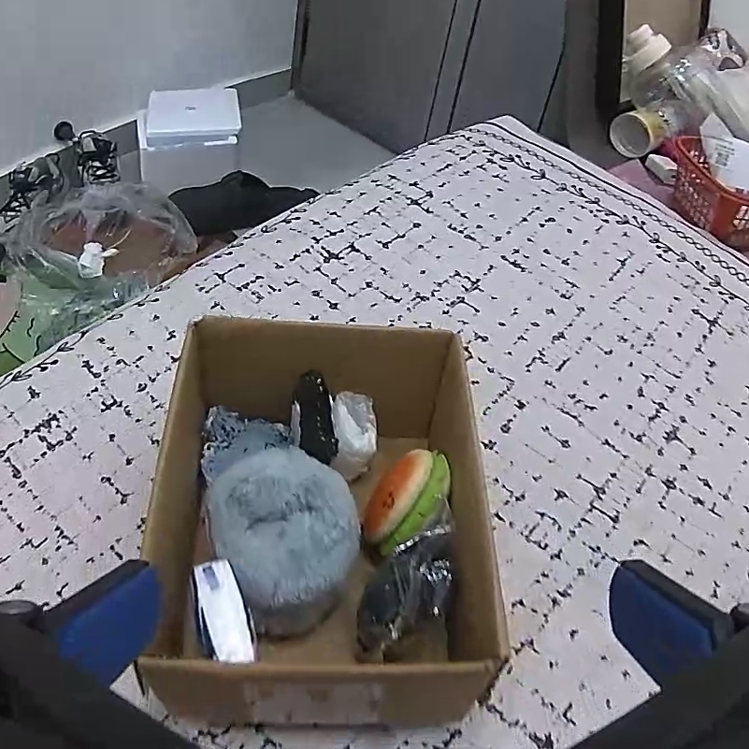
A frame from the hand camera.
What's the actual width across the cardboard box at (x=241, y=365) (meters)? roughly 0.153 m
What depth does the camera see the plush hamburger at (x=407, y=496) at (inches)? roughly 13.6 in
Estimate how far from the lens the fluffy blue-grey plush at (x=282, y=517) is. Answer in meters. roughly 0.328 m
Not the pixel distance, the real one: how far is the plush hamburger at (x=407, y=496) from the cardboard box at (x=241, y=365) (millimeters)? roughly 120 mm
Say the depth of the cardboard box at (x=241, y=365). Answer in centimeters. roughly 38.5 cm
